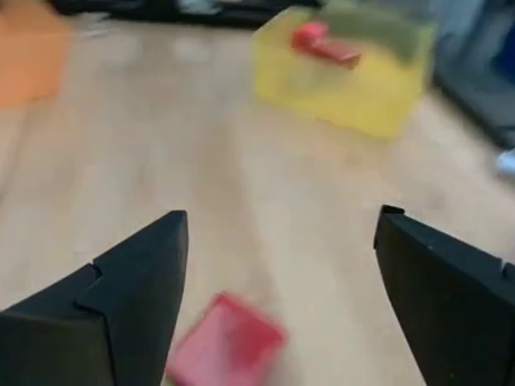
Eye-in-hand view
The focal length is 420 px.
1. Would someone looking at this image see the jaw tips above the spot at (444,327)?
Yes.
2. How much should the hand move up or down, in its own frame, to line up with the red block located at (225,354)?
Down: 0.114 metres.
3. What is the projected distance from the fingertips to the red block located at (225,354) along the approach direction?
0.067 metres.
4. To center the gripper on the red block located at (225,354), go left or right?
Left.
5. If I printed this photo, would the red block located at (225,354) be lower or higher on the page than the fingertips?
Lower.
